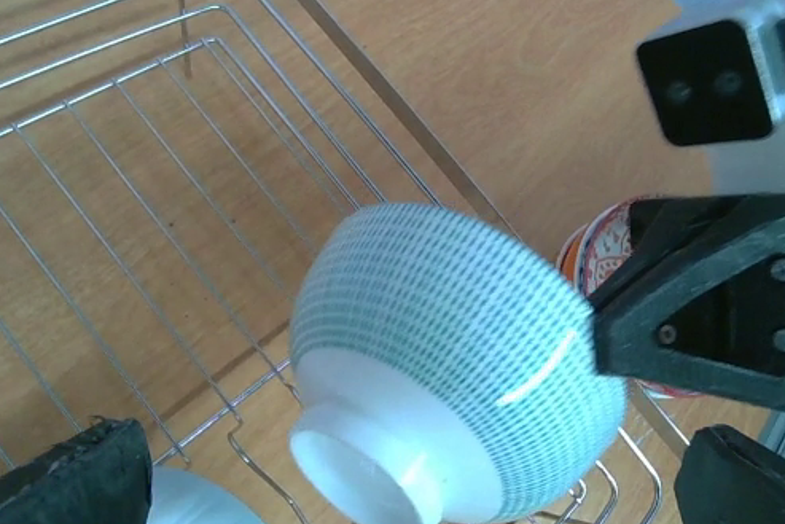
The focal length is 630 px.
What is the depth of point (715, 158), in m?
0.23
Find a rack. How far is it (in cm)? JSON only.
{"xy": [147, 131], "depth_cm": 38.7}
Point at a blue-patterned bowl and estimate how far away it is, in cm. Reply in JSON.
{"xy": [457, 402], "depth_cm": 15.7}
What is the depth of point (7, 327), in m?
0.32
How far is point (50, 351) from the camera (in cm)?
32.4
